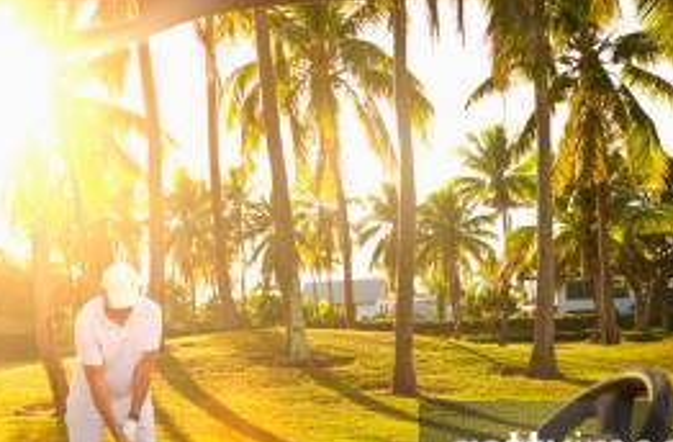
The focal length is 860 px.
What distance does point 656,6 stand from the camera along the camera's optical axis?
57.4 feet

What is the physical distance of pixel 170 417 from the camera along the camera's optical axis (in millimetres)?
14227

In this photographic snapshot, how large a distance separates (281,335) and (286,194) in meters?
6.80

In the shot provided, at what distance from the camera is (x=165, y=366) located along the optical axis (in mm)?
20294

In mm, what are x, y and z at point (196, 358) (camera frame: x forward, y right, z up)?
(21012, -3507, -3444)

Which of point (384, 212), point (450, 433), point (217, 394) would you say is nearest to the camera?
point (450, 433)

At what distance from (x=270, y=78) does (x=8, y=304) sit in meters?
33.6

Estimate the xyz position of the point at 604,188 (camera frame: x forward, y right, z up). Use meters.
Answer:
(32.70, 9.80, 1.06)

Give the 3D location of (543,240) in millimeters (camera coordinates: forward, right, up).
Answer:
(19948, 4657, -498)

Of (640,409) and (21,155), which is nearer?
(640,409)

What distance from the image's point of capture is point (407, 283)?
16701 millimetres

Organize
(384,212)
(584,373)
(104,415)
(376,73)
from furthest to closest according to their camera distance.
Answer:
1. (384,212)
2. (376,73)
3. (584,373)
4. (104,415)

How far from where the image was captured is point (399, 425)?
512 inches

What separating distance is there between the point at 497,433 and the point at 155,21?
451 inches

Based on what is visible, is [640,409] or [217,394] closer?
[640,409]

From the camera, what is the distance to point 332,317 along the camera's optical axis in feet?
141

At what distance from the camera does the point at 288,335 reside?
19790mm

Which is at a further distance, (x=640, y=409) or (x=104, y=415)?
(x=104, y=415)

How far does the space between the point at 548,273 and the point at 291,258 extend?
227 inches

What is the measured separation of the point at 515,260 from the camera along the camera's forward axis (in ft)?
152

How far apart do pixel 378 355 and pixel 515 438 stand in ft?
64.0

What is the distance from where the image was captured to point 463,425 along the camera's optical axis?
1369 centimetres

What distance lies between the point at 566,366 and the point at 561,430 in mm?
20718
